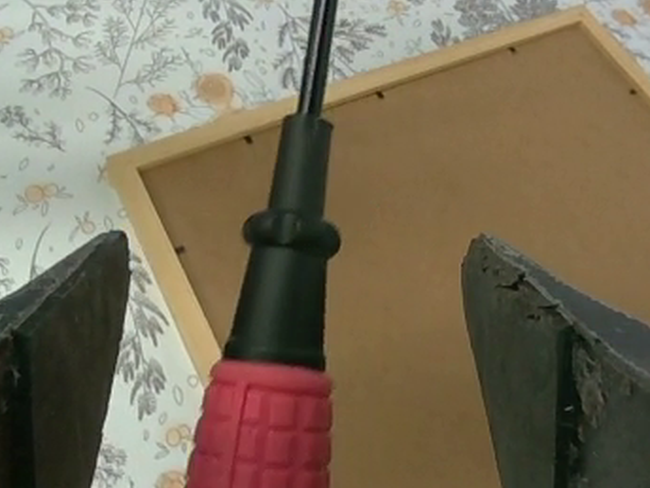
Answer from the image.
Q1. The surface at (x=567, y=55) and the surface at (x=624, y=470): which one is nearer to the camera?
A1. surface at (x=624, y=470)

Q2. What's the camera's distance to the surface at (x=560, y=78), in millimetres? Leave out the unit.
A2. 571

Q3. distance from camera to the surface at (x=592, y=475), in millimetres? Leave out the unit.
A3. 92

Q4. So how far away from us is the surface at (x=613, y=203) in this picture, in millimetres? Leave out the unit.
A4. 523

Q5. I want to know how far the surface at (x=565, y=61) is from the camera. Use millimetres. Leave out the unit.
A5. 582

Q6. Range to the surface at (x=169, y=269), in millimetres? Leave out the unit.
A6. 442

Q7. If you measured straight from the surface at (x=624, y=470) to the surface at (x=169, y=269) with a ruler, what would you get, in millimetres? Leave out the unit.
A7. 381

